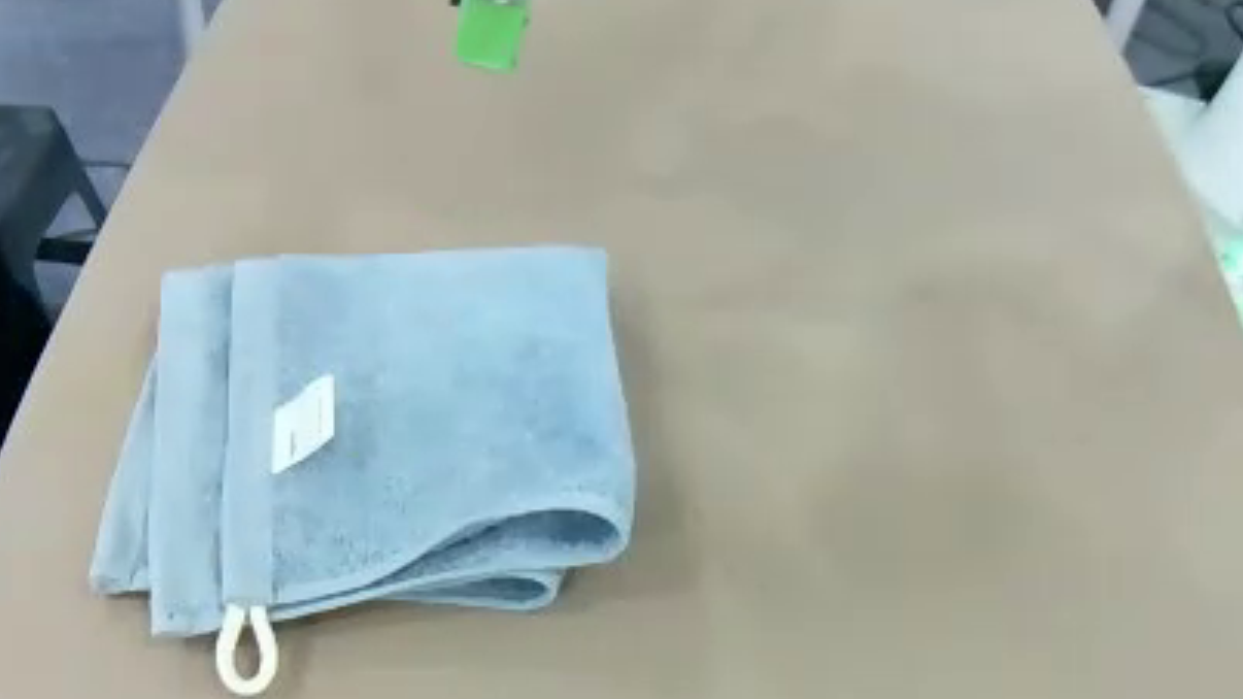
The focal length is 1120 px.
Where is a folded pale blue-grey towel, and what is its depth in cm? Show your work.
Pixel: (391, 425)
Edges: (114, 478), (630, 458)
Size in the image = √((630 - 114)² + (478 - 458)²) = 516 px
True size ≈ 20.9 cm
Depth = focal length × true size / size in the image = 1120 × 20.9 / 516 = 45.4 cm
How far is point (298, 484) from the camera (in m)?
0.432
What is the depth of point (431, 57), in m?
0.601
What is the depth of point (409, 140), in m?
0.556
